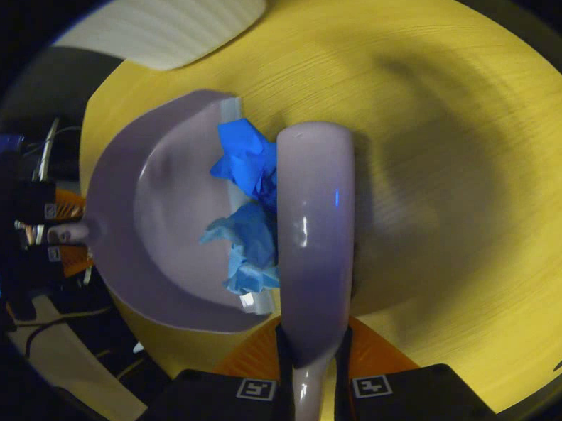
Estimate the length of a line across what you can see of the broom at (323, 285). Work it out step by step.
Physical span ≈ 3.4 cm
Edges: (280, 285), (352, 285)
Span in pixels = 352 - 280 = 72 px
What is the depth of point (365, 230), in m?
0.144
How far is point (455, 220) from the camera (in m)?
0.125
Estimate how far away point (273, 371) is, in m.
0.083
